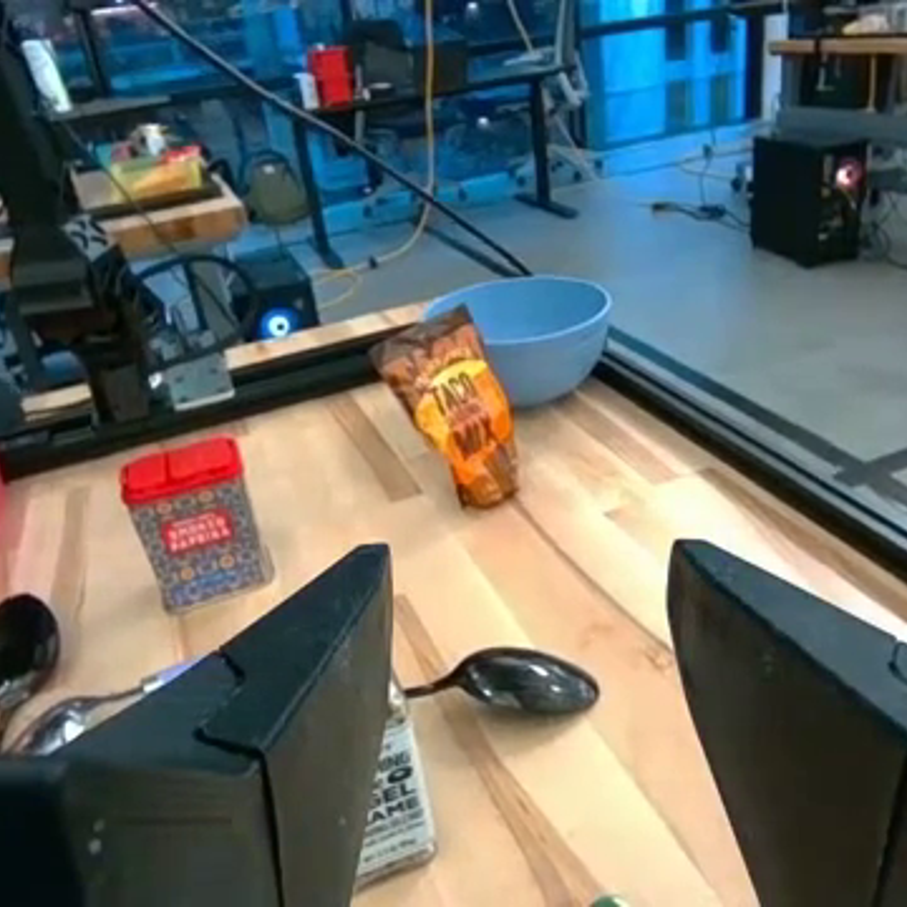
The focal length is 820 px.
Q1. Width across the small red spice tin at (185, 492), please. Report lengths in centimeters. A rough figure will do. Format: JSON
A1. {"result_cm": 6}

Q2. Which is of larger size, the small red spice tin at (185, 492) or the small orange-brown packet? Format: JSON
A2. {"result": "small orange-brown packet"}

